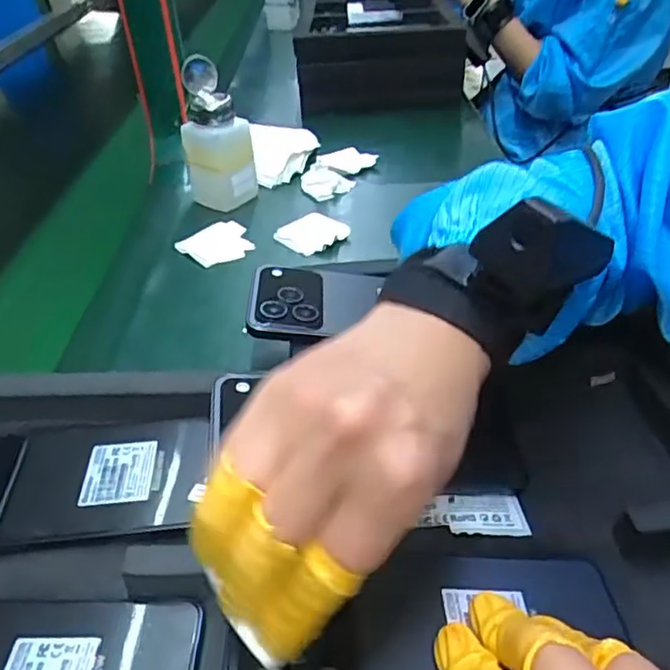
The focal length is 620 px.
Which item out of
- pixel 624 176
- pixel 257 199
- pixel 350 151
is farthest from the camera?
pixel 350 151

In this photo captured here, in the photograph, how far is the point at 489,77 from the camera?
1080 mm

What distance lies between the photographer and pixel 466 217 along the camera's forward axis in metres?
0.296

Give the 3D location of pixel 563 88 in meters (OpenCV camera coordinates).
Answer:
(0.332, -0.358, 0.893)

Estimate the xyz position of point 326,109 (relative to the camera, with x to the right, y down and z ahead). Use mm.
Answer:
(-12, -294, 802)

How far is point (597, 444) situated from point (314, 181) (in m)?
0.392

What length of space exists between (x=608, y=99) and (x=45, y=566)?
3.139 feet

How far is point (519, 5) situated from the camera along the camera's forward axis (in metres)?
0.905

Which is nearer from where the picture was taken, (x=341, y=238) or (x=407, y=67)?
(x=341, y=238)

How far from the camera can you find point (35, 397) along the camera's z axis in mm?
364

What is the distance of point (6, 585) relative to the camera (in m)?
0.286

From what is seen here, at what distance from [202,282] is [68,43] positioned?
5.411 feet

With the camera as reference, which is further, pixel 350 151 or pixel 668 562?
pixel 350 151

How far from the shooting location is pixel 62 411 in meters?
0.367

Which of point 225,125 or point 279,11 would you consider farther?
point 279,11

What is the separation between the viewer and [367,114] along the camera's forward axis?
804 mm

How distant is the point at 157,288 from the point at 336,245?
0.516 feet

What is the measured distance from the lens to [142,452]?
341 millimetres

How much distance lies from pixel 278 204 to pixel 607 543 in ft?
1.429

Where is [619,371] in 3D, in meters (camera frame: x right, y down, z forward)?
(0.171, 0.022, 0.369)

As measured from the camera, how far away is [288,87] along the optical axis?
107.7 centimetres

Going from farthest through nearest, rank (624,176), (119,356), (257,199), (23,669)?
(257,199)
(119,356)
(624,176)
(23,669)

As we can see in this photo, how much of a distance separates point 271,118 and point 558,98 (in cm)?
47.3
